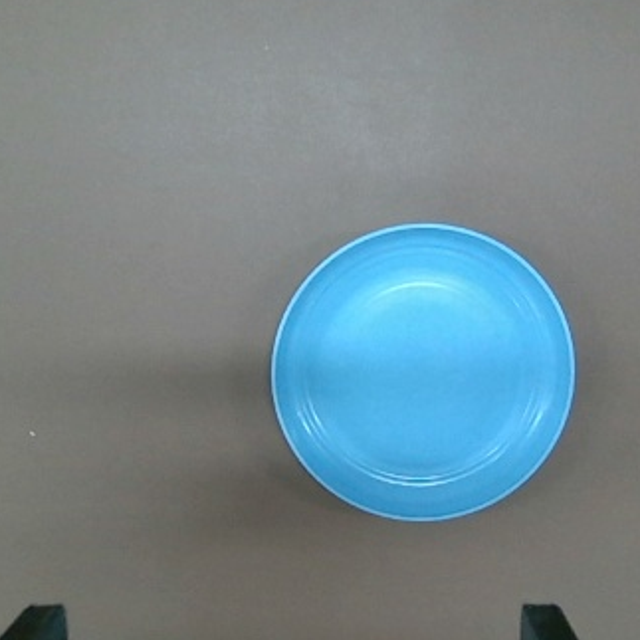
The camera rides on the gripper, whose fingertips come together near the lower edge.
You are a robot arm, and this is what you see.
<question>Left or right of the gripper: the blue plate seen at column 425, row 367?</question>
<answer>right</answer>
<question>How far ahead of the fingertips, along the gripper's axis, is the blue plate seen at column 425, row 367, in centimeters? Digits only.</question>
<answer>35.7</answer>
